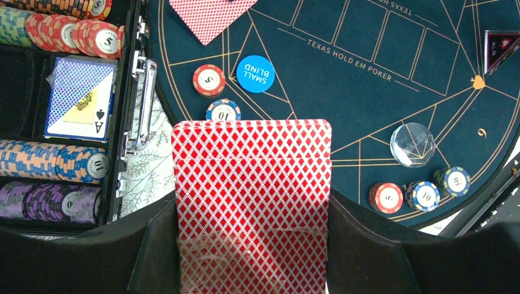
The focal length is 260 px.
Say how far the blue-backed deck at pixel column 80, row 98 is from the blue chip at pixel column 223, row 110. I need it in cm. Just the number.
16.3
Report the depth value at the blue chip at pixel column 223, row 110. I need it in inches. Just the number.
12.1
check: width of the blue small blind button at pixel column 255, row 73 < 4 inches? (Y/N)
Y.
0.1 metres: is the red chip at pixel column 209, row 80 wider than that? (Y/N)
N.
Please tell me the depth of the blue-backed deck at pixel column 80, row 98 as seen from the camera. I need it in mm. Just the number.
296
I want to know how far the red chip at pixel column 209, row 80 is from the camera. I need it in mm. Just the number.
327
